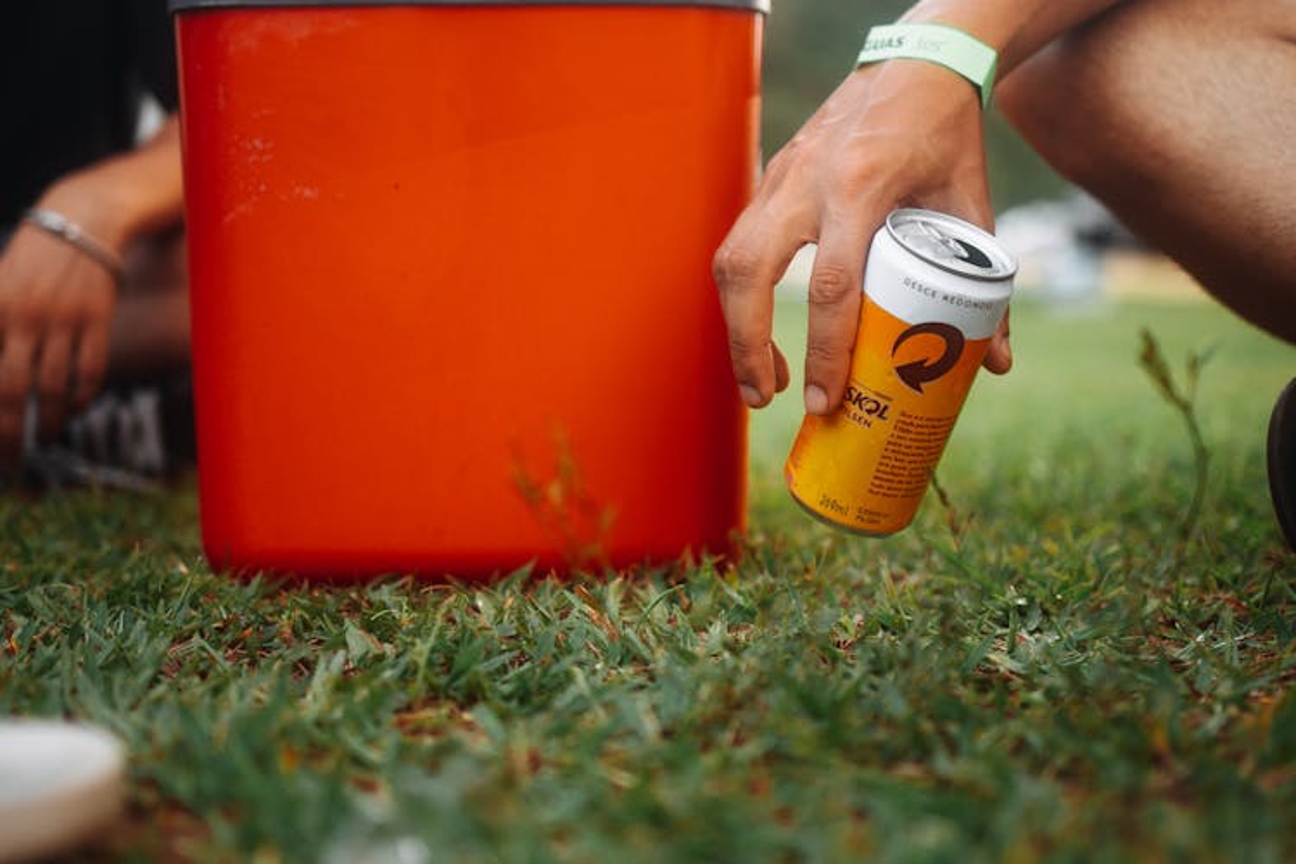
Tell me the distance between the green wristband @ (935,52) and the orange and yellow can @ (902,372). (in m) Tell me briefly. approx 0.141 m
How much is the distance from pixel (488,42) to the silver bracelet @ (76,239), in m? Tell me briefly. Roughly 0.264 m.
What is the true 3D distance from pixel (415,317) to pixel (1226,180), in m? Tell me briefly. 0.351 m or so.
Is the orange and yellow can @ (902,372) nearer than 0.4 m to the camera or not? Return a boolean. False
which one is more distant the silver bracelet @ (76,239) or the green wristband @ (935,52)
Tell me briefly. The silver bracelet.
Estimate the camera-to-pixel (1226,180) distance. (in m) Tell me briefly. 0.893 m, roughly.
